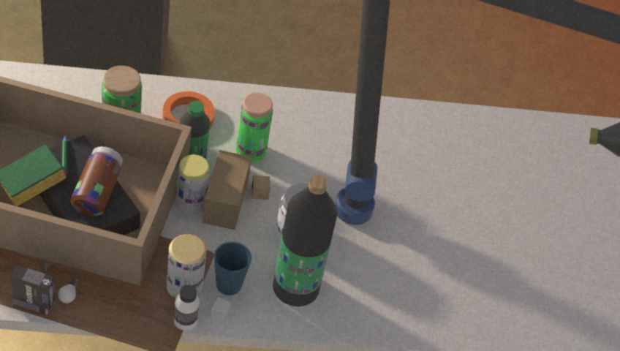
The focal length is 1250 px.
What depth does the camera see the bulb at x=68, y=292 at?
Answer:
2.22 metres
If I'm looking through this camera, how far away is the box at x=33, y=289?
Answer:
2.17 metres
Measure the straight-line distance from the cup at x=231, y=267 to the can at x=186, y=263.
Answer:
0.14 metres
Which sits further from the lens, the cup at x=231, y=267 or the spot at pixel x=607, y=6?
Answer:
The spot at pixel x=607, y=6
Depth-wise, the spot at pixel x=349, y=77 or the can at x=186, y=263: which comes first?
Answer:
The can at x=186, y=263
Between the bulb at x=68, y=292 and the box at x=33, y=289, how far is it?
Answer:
0.07 metres
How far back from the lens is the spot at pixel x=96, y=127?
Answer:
2.43 metres
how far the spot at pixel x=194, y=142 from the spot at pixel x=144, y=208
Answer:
0.16 metres
